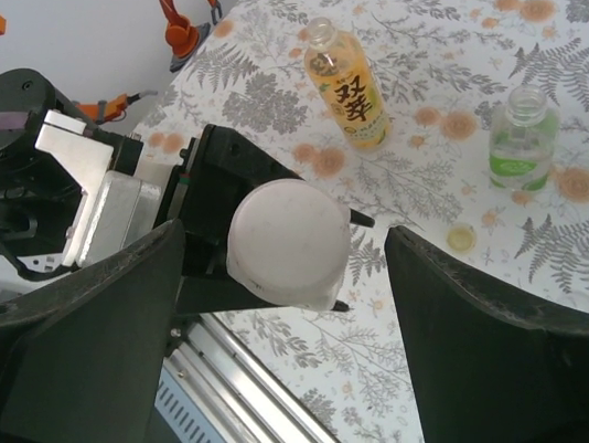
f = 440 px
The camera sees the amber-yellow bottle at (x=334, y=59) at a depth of 43.0cm.
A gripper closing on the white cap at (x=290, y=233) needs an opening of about 3.9cm.
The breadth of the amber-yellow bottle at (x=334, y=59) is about 5.7cm.
